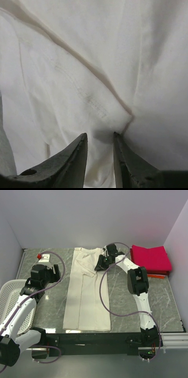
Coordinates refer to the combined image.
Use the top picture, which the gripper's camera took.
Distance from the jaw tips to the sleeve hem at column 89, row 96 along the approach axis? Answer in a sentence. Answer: Along the tool axis, the sleeve hem at column 89, row 96 sits beyond the tool tip by 3.0 centimeters.
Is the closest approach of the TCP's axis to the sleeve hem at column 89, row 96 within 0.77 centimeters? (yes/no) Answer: no
